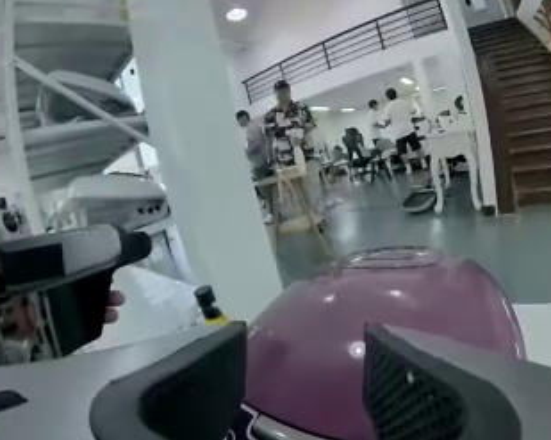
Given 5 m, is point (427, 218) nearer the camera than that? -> Yep.
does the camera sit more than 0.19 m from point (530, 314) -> Yep.
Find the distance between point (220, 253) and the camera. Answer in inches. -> Approximately 37.5 in.
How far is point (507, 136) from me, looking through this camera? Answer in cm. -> Roughly 160.1 cm.
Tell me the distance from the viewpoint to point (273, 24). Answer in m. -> Approximately 6.589 m.
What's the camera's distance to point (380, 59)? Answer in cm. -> 542.4 cm, roughly.
